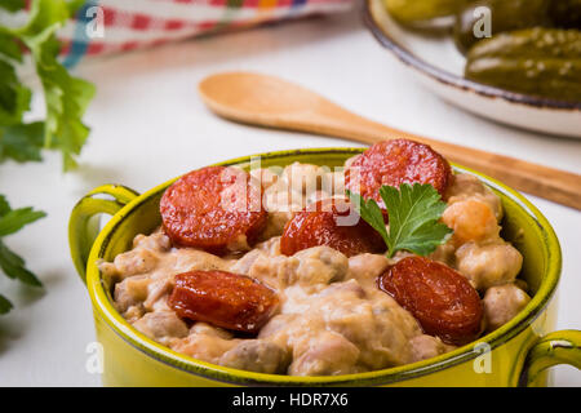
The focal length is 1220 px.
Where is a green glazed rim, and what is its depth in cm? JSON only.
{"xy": [323, 381], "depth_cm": 26.7}
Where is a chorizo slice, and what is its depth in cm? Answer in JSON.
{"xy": [224, 300], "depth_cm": 29.4}
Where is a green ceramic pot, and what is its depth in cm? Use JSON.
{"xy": [449, 369], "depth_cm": 27.4}
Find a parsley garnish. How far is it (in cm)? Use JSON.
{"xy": [407, 217], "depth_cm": 31.4}
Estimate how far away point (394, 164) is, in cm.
34.9
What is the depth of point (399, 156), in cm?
35.0
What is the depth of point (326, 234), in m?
0.321
